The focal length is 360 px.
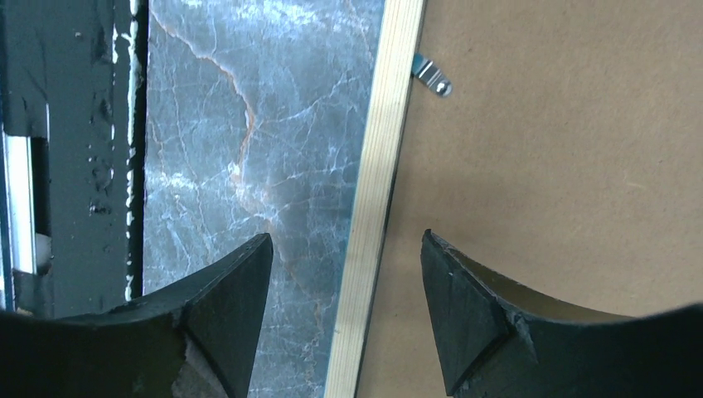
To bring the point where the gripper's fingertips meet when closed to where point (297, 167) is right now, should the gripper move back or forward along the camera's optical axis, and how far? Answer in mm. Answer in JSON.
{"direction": "forward", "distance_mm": 19}

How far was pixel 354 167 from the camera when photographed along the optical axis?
0.553 ft

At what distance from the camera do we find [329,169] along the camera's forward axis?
16.9cm

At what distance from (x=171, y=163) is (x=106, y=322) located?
4.96 inches

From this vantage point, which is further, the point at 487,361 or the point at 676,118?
the point at 676,118

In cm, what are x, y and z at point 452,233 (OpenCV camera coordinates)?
(4.7, 1.5, 16.6)

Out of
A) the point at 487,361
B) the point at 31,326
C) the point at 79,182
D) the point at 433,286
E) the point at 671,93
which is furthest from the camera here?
the point at 79,182

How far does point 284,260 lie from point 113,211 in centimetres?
8.7

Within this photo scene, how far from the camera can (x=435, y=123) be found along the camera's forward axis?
0.509 feet

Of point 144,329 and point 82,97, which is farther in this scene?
point 82,97

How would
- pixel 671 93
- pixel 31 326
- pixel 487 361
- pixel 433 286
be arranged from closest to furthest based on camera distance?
pixel 31 326
pixel 487 361
pixel 433 286
pixel 671 93

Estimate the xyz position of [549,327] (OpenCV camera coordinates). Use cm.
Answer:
(3.1, 2.0, 5.5)

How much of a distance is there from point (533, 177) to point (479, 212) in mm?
28

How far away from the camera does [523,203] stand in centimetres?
16.1

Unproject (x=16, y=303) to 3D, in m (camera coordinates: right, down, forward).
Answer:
(-0.172, 0.053, 0.184)

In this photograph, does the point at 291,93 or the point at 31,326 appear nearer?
the point at 31,326

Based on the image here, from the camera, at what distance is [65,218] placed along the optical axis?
0.574 feet

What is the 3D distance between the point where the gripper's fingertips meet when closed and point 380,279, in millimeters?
35

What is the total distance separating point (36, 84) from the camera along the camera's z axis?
16.0cm

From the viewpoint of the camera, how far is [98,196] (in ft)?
0.566

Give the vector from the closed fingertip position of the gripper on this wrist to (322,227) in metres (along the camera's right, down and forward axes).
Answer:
(-0.012, -0.003, 0.026)

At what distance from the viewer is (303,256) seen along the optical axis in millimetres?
179

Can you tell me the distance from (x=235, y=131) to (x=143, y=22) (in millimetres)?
60

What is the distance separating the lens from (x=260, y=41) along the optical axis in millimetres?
156

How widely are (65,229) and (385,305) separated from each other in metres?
0.163

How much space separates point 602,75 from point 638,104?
0.069 ft

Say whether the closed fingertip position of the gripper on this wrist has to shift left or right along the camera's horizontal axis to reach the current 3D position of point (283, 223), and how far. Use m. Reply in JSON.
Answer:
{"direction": "left", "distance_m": 0.031}
